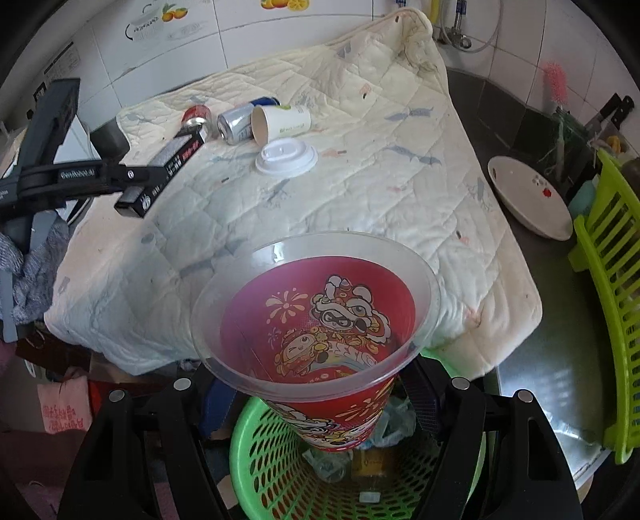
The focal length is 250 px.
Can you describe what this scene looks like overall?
A black gripper is holding a large red cup with cartoon artwork above a green basket that has some discarded items in it. Behind it, a white quilted cloth covers a surface with cans, a cup, a lid and a dark box on it. White tiles line the wall, and a plate and a green rack are on the right.
Tell me the distance from the camera to the spot at pixel 169,157. I need it in cm.
18.6 cm
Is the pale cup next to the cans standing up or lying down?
It is lying on its side.
How far into the scene is the spot at pixel 342,347, counting from the camera, in cm?
13.1 cm
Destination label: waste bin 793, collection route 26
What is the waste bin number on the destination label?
The waste bin number is 793.
in the picture how much farther away the white lid at 286,156 is than the red plastic cup at 320,332
I need it in cm.
18.8 cm
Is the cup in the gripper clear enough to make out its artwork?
Yes, the cartoon artwork on the cup is clear enough to see.
